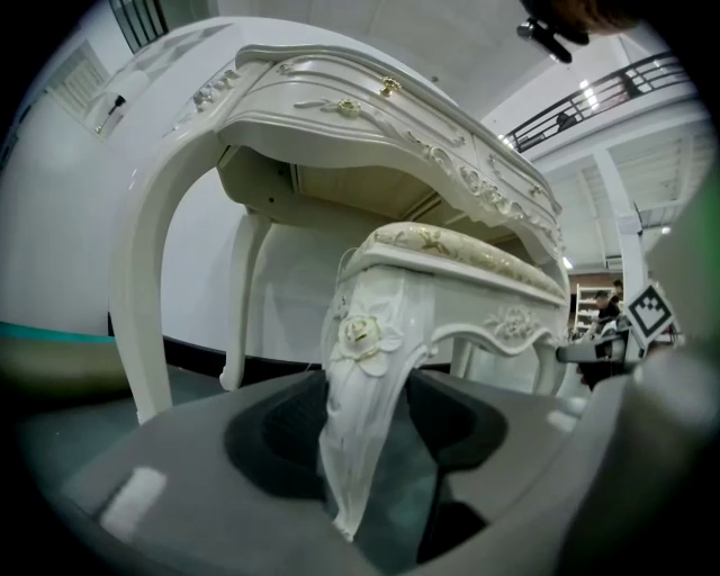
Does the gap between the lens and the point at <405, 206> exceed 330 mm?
Yes

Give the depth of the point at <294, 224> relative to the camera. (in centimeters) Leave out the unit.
45.0

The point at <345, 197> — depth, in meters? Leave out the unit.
0.431

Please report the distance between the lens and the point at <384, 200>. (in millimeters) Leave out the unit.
427

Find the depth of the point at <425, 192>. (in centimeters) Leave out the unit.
36.1

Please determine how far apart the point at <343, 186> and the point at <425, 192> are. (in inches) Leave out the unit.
7.9

